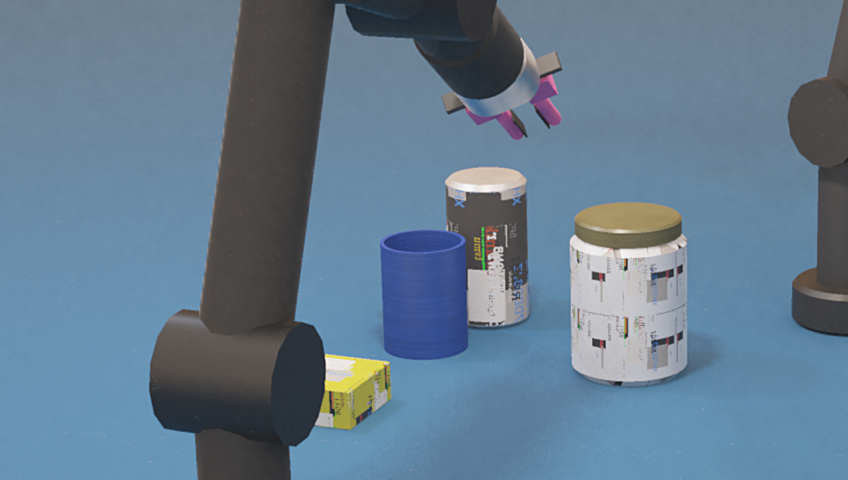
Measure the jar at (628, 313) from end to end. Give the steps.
Actual span: about 14.2 cm
Edges: (628, 202), (628, 385)
Span in pixels = 385 - 202 = 183 px
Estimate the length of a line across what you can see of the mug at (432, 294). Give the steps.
Actual span: about 6.6 cm
Edges: (382, 296), (466, 293)
Span in pixels = sqrt((466 - 382)^2 + (296 - 293)^2) = 84 px
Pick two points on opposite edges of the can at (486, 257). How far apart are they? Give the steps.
Actual span: about 13.3 cm
Edges: (485, 167), (488, 329)
Span in pixels = sqrt((488 - 485)^2 + (329 - 167)^2) = 162 px
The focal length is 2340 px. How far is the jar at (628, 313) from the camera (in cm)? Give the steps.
Depth = focal length * actual span / span in pixels = 2340 * 14.2 / 183 = 181.6 cm
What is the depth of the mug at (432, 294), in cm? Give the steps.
Depth = focal length * actual span / span in pixels = 2340 * 6.6 / 84 = 183.9 cm
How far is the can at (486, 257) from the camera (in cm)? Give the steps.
Depth = focal length * actual span / span in pixels = 2340 * 13.3 / 162 = 192.1 cm
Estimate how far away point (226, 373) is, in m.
1.277
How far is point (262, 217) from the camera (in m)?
1.294
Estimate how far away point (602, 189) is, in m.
2.321
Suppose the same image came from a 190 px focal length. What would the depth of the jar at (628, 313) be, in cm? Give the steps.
Depth = focal length * actual span / span in pixels = 190 * 14.2 / 183 = 14.7 cm
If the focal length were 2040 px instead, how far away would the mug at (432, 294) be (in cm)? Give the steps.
Depth = focal length * actual span / span in pixels = 2040 * 6.6 / 84 = 160.3 cm
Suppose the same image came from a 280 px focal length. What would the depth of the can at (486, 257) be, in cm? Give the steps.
Depth = focal length * actual span / span in pixels = 280 * 13.3 / 162 = 23.0 cm
